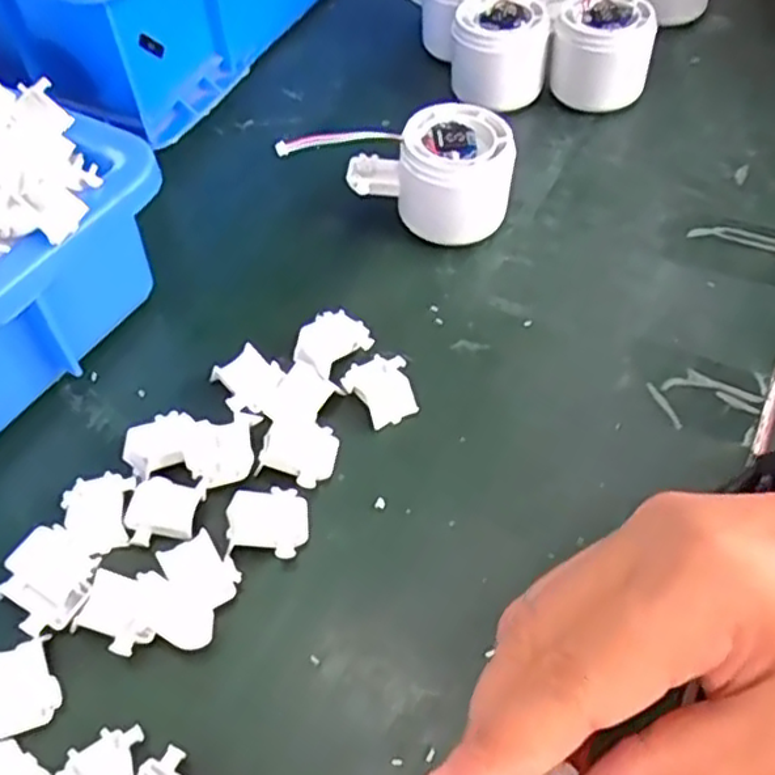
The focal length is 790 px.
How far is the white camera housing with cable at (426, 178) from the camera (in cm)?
41.6
